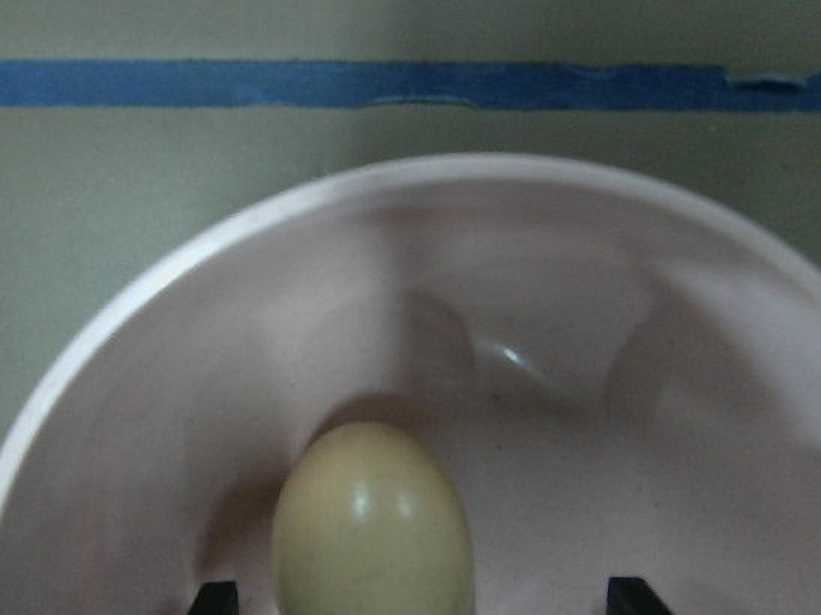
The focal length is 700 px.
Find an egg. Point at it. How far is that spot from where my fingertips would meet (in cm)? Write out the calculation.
Where the fingertips would meet: at (418, 607), depth ~ 16.0 cm
Egg: at (371, 558), depth ~ 13.2 cm
Forward = object depth - fingertip depth = 13.2 - 16.0 = -2.8 cm
Right of the fingertips ~ -1.1 cm
Down from the fingertips ~ -1.9 cm
Distance = sqrt(forward**2 + right**2 + down**2) = sqrt((-2.8)**2 + (-1.1)**2 + (-1.9)**2) = 3.6 cm
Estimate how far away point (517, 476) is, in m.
0.162
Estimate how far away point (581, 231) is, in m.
0.152
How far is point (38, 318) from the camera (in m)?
0.160
